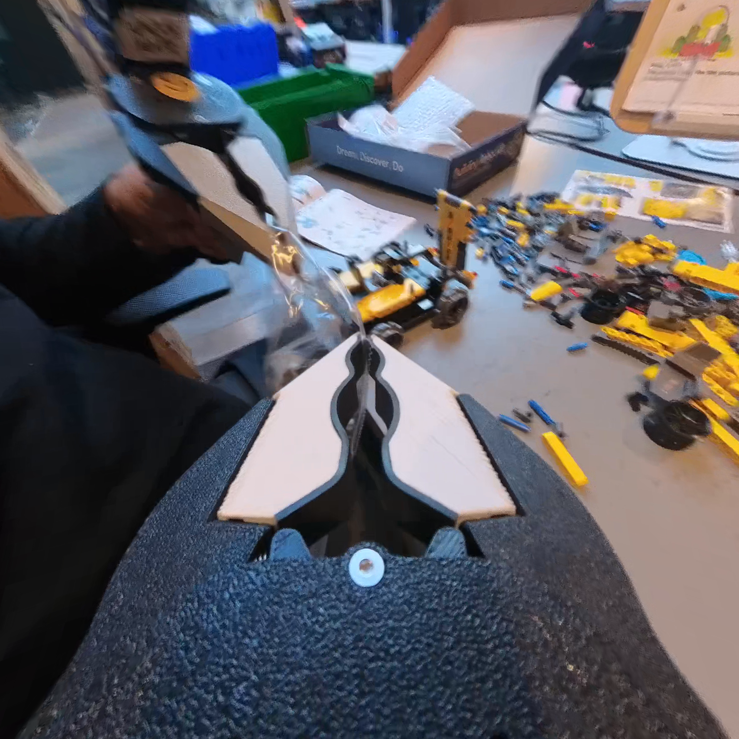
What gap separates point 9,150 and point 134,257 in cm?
79.0

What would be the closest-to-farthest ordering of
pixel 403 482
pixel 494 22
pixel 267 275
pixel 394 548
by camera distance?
pixel 403 482
pixel 394 548
pixel 494 22
pixel 267 275

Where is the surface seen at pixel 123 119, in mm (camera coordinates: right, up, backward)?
(-144, 146, -182)

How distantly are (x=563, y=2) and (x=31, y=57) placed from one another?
675.9 centimetres

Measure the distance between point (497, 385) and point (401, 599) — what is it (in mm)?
249

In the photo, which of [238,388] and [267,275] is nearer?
[238,388]

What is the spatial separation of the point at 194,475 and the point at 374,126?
1.911 ft

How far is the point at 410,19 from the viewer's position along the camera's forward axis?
274.3cm

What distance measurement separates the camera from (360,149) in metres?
0.509

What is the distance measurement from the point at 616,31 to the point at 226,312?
2341mm

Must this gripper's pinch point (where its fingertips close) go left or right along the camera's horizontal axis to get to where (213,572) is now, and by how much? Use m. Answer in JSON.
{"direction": "left", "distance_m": 0.027}

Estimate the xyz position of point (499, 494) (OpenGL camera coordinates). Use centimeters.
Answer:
(2.9, -2.7, -6.8)

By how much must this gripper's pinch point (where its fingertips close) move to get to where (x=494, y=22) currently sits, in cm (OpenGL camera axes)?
(25.2, 68.8, -47.4)

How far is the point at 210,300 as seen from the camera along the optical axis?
443mm

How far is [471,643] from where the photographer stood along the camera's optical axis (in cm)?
4.3

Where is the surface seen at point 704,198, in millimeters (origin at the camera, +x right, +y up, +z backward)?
(452, 230, -419)

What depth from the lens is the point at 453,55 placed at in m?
0.647

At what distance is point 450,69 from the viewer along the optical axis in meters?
0.638

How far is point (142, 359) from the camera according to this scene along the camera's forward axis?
0.278m

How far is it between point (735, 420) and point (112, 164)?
4.557 m

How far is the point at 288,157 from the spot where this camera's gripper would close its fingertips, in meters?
0.666

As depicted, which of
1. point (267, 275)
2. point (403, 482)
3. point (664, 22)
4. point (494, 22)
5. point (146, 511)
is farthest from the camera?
point (267, 275)

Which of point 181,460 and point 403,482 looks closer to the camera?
point 403,482

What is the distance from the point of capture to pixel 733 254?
0.336 m

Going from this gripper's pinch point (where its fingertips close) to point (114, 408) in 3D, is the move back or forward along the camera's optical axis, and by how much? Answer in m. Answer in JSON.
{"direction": "forward", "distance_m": 0.059}

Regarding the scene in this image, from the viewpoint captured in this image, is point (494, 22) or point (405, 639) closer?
point (405, 639)

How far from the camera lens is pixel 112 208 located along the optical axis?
0.834 ft
